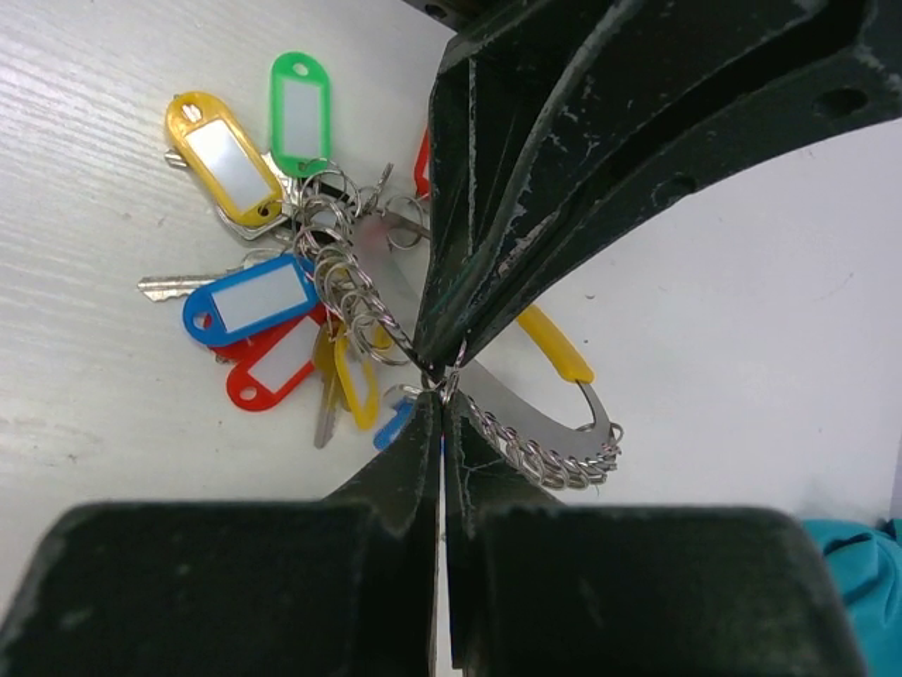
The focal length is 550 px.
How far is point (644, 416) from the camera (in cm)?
31.7
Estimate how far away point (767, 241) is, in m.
0.377
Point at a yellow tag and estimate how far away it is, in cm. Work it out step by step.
Pixel: (205, 133)
Opposite edges: (199, 177), (249, 139)
Size in pixels = √((249 − 199)² + (177 − 139)²) = 63 px
Actual size ≈ 2.2 cm
Depth = focal length × actual size ÷ size in pixels = 550 × 2.2 ÷ 63 = 19.2 cm
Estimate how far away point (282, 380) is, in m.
0.206
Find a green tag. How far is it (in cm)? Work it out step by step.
Pixel: (299, 81)
Opposite edges: (300, 52), (300, 177)
Size in pixels = 177 − 52 = 125 px
Actual size ≈ 4.7 cm
Depth = focal length × actual size ÷ size in pixels = 550 × 4.7 ÷ 125 = 20.7 cm
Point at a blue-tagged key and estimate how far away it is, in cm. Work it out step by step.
Pixel: (255, 299)
Opposite edges: (186, 326), (306, 279)
Size in pixels = √((306 − 186)² + (326 − 279)²) = 129 px
Actual size ≈ 4.3 cm
Depth = focal length × actual size ÷ size in pixels = 550 × 4.3 ÷ 129 = 18.3 cm
